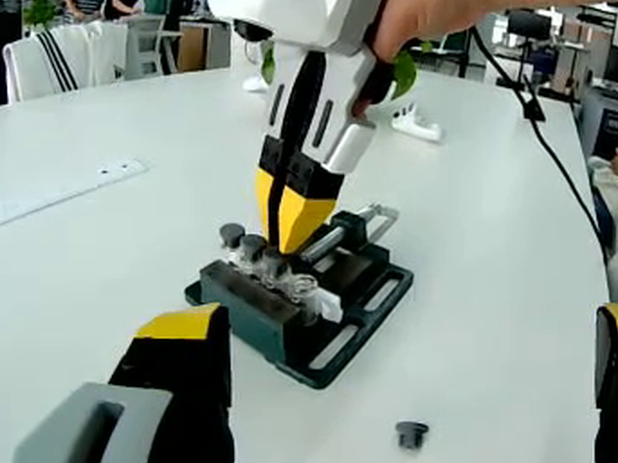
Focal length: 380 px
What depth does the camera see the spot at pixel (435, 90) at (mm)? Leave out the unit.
1221
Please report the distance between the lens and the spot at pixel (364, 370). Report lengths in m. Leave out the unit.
0.25
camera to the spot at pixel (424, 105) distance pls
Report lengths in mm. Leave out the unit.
1005
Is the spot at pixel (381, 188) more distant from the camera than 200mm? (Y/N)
Y.
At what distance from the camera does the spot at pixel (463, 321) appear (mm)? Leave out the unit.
291
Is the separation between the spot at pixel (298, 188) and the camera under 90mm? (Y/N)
N.
